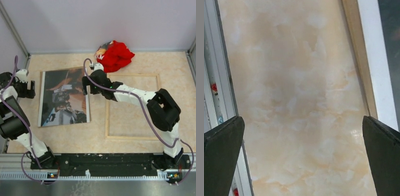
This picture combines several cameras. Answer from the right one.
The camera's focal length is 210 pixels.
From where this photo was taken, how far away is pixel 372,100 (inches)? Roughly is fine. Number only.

8

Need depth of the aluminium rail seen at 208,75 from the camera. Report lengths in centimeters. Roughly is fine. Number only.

25

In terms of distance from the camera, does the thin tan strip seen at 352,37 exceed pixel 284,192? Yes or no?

no

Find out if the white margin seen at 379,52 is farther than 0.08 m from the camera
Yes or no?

yes

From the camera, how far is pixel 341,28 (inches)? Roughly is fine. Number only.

7

